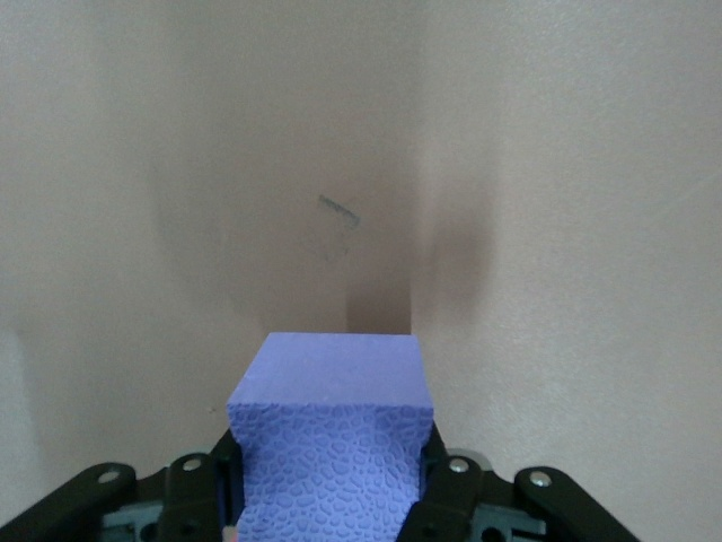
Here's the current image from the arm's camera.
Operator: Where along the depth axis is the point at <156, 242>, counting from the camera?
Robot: roughly 20.4 centimeters
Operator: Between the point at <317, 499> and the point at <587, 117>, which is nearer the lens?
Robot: the point at <317, 499>
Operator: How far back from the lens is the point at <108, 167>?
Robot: roughly 20.0 centimeters
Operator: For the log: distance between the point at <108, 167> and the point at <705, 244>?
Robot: roughly 25.2 centimeters
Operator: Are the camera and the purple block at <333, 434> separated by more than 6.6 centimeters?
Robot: yes
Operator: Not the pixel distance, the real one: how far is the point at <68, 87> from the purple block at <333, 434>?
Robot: roughly 19.3 centimeters
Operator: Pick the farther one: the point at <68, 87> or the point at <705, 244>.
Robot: the point at <68, 87>
